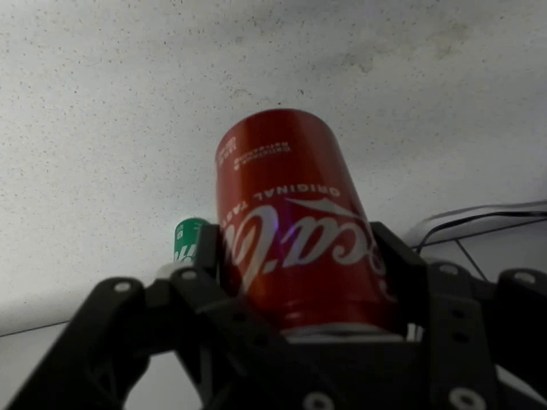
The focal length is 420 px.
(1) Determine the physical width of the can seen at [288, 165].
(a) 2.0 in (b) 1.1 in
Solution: (a)
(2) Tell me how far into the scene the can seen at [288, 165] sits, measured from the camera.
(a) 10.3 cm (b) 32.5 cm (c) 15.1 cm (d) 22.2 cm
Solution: (c)
